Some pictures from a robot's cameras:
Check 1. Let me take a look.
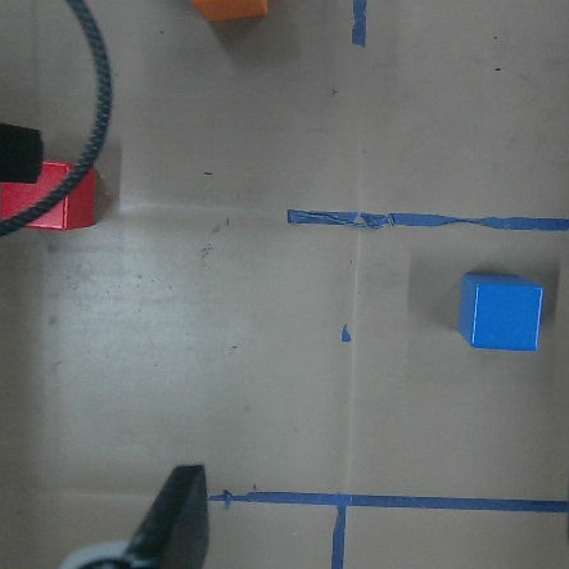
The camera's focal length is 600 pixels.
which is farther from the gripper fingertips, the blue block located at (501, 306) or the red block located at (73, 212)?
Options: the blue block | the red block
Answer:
the red block
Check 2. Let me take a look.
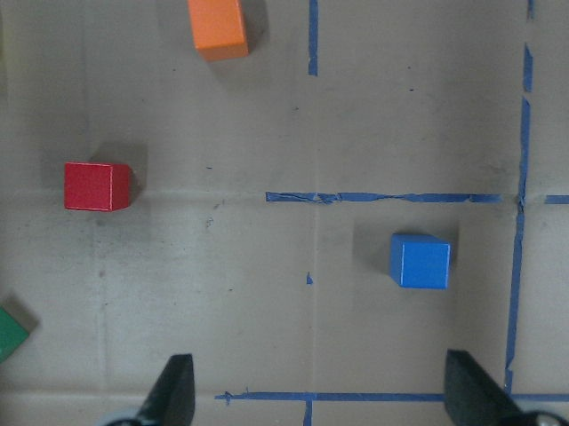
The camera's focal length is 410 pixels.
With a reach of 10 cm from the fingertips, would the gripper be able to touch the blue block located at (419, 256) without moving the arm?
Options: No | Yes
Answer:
No
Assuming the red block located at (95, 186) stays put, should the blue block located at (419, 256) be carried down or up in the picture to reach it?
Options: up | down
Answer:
up
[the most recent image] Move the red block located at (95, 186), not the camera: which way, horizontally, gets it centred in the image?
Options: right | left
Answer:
right
